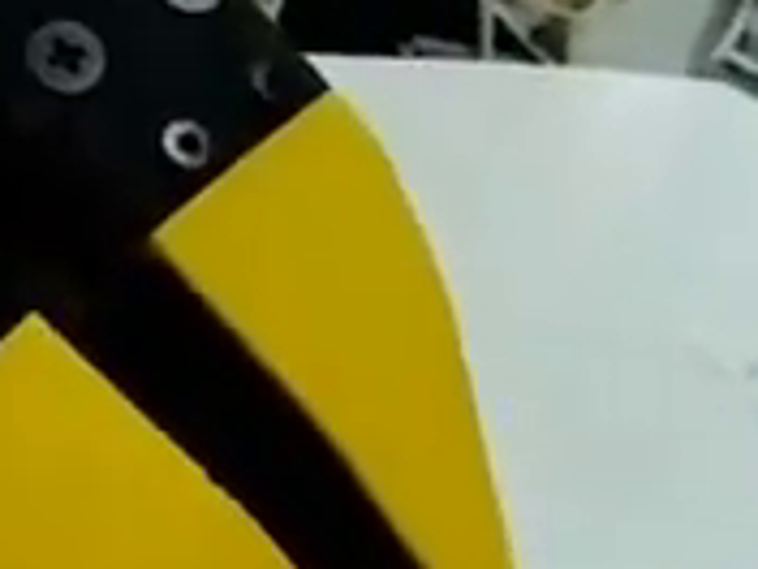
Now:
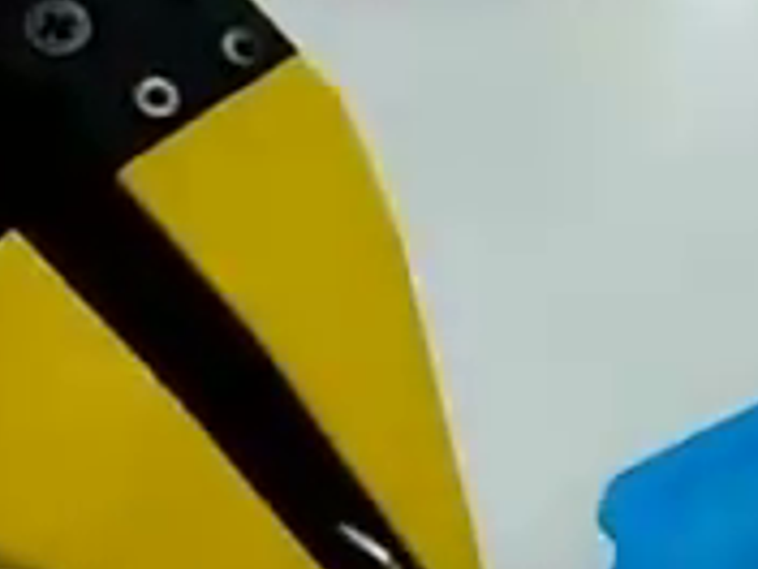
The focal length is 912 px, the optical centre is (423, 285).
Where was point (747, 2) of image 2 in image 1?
[651, 125]
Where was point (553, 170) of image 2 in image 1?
hidden
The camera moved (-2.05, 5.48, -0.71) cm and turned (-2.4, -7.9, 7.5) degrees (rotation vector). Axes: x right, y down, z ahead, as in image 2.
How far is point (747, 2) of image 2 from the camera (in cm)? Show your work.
In image 1: (651, 125)
Lens distortion: too large to triangulate
Depth by eye: about 79.2 cm
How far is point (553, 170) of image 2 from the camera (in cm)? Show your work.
In image 1: hidden, so can't triangulate
Depth by eye: about 44.7 cm
